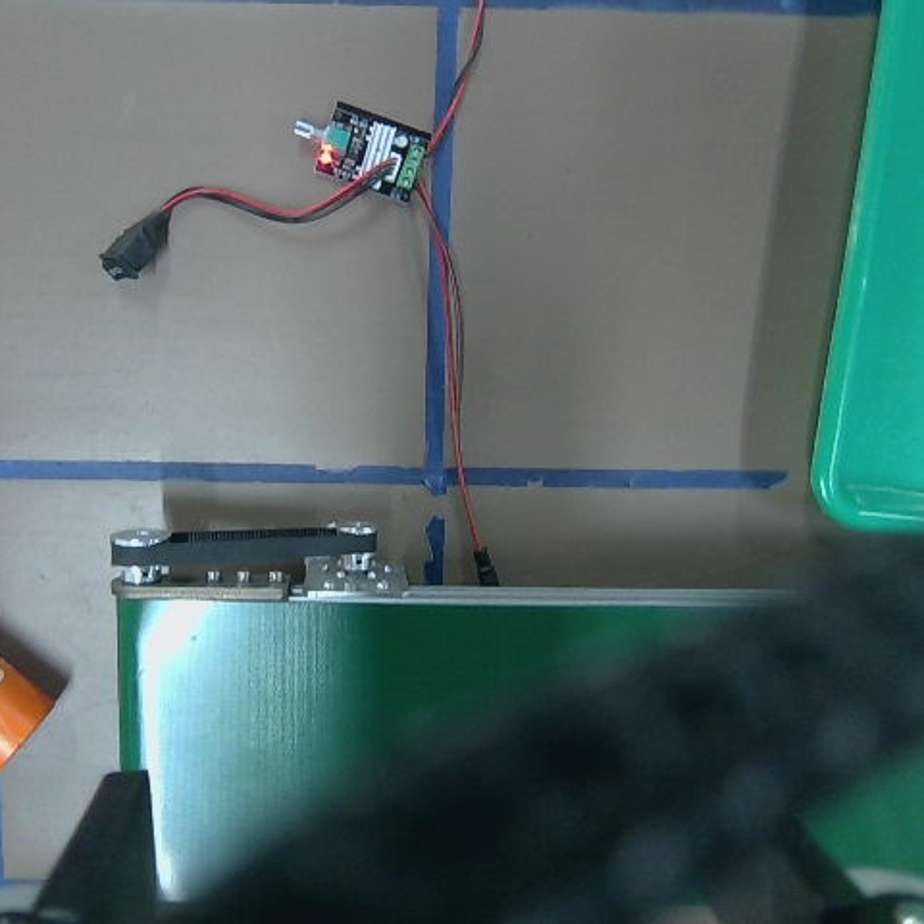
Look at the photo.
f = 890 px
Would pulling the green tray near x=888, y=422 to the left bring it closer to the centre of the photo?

yes

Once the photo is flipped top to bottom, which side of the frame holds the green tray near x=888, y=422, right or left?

right

